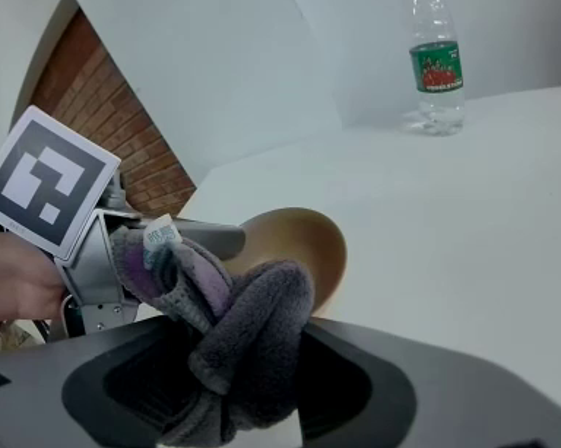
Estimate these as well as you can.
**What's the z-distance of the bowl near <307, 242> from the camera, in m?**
0.197 m

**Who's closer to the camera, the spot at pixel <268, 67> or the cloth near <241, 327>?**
The cloth near <241, 327>

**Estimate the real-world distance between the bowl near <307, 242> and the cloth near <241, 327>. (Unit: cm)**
12.3 cm

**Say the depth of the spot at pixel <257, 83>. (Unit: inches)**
14.2 in

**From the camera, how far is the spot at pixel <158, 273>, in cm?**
8.8 cm

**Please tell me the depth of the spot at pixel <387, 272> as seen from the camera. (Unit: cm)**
18.0 cm

